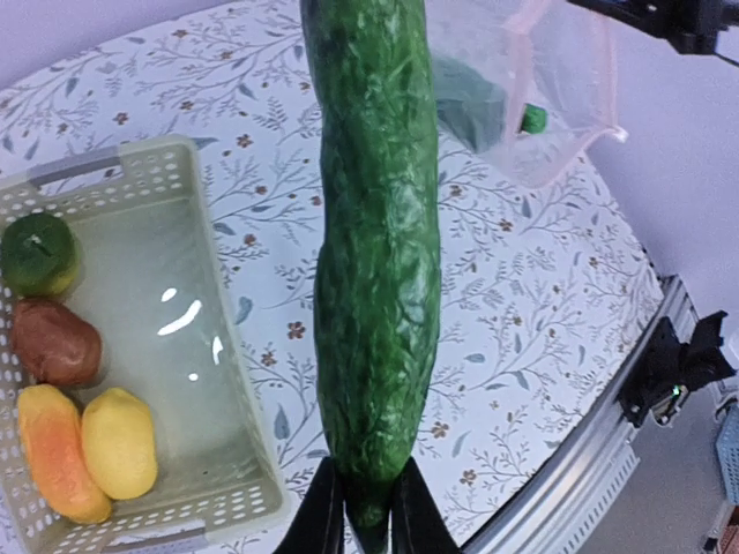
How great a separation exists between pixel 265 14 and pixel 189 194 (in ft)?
0.958

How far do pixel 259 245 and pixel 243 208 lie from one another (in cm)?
4.0

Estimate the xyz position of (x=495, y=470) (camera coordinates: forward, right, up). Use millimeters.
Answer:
(363, 137, -209)

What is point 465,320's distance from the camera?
401 millimetres

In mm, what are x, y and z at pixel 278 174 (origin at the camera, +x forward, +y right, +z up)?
(381, -87, 97)

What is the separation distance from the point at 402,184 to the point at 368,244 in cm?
1.2

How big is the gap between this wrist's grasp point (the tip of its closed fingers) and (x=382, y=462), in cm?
2.4

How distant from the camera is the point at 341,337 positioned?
0.238ft

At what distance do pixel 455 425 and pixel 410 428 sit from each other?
1.057 ft

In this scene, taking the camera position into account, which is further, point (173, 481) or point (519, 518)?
point (519, 518)

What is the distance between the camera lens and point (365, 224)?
0.067 metres

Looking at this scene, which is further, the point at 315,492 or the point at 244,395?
the point at 244,395

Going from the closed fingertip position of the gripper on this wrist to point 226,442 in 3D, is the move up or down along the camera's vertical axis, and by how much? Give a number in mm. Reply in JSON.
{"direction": "down", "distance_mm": 92}

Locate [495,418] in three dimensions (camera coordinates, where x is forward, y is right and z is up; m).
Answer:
(0.380, 0.137, -0.154)

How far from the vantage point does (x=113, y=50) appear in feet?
1.175

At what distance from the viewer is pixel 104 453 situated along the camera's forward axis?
21.4 cm

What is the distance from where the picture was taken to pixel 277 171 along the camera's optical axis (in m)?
0.381

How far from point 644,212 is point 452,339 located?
1.590ft

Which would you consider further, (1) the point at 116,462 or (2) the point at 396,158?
(1) the point at 116,462

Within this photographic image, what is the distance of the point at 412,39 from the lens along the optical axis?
0.062 metres

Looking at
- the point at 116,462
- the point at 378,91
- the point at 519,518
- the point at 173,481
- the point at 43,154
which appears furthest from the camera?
the point at 519,518

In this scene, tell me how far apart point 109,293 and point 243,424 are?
0.163m

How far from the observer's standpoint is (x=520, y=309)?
42.7cm

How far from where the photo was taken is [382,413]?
0.072 metres

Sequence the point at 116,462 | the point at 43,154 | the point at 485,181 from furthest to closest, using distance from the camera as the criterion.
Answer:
1. the point at 485,181
2. the point at 43,154
3. the point at 116,462

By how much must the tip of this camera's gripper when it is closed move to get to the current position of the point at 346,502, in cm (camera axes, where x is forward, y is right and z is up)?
(-2.3, -0.4, 0.5)

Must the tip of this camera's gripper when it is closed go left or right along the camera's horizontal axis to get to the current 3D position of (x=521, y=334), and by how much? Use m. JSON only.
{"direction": "right", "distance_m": 0.175}
